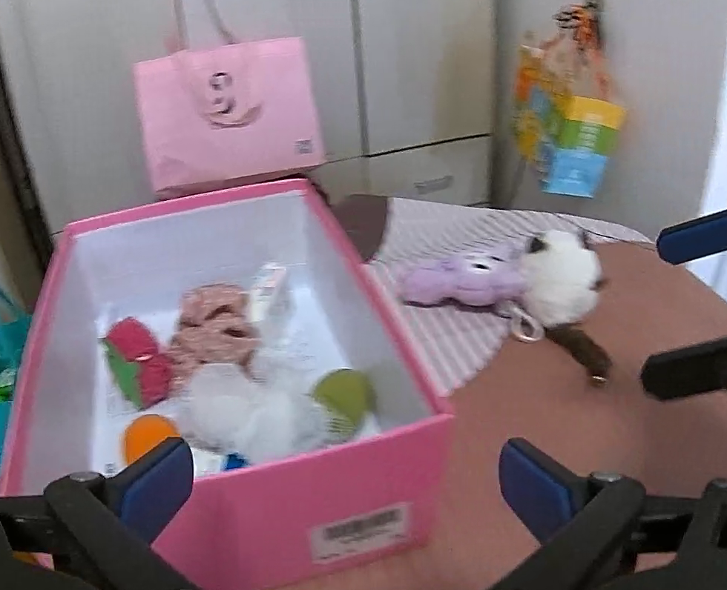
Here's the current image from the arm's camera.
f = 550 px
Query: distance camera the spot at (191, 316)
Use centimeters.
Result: Roughly 41 centimeters.
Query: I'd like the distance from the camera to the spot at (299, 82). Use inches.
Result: Roughly 38 inches.
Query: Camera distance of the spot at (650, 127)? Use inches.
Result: Roughly 32 inches.
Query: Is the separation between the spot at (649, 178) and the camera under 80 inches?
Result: Yes.
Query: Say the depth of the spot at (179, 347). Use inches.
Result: Roughly 16 inches.
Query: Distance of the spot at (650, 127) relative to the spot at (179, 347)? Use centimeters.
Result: Roughly 82 centimeters.
